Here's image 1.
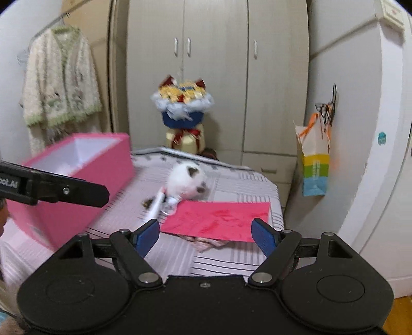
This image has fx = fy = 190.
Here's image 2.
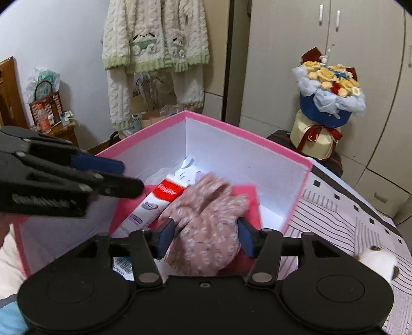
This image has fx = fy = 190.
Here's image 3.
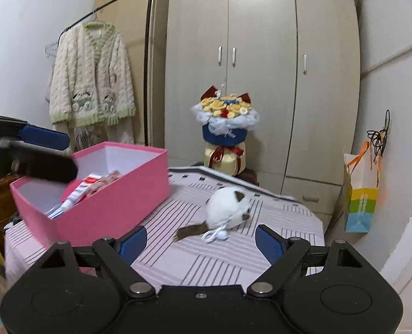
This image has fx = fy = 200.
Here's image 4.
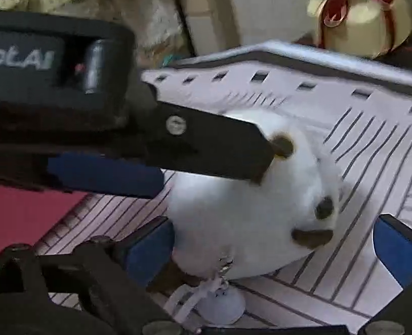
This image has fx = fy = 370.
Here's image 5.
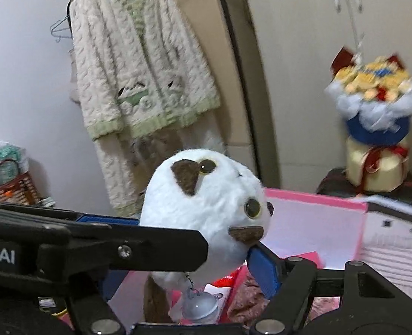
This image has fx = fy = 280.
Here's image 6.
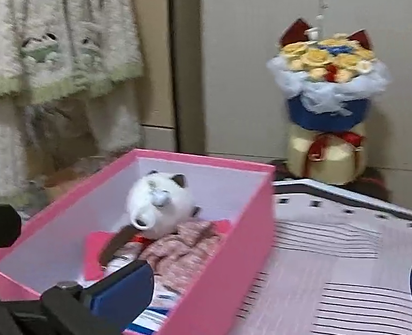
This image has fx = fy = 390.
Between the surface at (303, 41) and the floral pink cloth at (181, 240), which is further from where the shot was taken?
surface at (303, 41)
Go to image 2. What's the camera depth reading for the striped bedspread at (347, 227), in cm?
26.6
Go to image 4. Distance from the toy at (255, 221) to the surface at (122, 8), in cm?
122.2
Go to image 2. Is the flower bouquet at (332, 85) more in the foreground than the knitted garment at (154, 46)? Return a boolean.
True
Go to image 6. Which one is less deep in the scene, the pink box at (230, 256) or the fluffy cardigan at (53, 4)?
pink box
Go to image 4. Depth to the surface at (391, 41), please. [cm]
58.9
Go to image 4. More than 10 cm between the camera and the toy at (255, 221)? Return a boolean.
True
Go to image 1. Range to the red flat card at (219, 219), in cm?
30.3
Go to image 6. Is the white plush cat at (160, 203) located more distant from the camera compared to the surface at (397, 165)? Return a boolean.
False
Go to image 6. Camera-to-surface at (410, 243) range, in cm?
49.3
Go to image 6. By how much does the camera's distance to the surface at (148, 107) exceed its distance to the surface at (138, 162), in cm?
89.7
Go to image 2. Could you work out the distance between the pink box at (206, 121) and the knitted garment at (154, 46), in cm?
72.0
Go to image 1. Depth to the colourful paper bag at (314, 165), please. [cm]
61.9
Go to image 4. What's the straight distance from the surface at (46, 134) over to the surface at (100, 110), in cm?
2.0
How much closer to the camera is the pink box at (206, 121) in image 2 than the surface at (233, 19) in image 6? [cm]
82.6
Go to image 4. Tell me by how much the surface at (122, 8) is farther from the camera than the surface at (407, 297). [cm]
112.3
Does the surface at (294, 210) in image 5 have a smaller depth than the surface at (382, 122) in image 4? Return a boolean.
False
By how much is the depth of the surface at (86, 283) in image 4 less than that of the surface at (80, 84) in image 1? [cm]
86.7
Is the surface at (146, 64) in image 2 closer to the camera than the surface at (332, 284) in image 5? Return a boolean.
False
